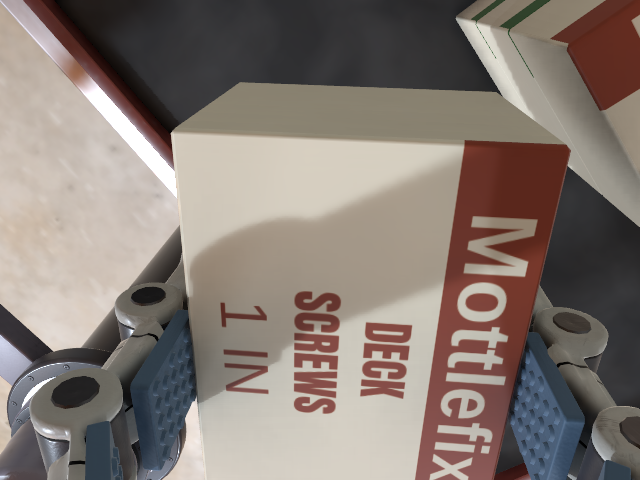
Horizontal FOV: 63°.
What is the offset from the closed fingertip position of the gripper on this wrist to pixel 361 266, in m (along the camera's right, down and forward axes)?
(-0.001, -0.014, -0.037)

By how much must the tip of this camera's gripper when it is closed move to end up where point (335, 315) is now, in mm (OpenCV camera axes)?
(-6, -4, -32)

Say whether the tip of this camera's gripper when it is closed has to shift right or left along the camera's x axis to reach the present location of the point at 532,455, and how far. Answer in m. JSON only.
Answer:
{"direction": "right", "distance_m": 0.033}

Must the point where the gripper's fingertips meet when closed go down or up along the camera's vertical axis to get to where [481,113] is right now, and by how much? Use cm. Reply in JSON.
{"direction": "up", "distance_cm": 4.6}

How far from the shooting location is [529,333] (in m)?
0.112

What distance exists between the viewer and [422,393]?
0.113 meters

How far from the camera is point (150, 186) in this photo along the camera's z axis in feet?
4.475

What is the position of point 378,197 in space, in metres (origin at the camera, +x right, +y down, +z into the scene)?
(0.011, -0.008, 0.095)

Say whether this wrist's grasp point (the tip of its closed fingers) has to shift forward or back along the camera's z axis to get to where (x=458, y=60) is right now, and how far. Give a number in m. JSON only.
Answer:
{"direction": "forward", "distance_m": 0.137}

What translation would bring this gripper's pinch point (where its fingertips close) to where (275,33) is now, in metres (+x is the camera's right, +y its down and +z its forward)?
(-0.033, -0.128, 0.139)

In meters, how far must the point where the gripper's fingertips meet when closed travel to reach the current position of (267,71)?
0.188

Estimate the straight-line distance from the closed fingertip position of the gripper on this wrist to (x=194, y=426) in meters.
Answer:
1.737

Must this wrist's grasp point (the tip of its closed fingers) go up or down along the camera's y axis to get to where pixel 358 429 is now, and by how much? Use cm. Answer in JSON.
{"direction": "down", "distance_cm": 2.4}

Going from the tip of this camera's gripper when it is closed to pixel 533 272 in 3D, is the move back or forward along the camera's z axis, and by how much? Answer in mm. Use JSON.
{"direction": "back", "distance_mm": 40}

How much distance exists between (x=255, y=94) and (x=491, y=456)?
0.100 m

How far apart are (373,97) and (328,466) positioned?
89 mm

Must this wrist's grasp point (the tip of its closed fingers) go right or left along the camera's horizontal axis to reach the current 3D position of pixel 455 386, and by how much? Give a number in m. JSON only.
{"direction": "right", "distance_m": 0.020}

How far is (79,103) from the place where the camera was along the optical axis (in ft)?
4.215

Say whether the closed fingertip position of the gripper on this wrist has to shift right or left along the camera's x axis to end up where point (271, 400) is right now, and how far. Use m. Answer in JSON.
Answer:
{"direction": "left", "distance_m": 0.020}

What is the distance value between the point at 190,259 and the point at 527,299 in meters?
0.066
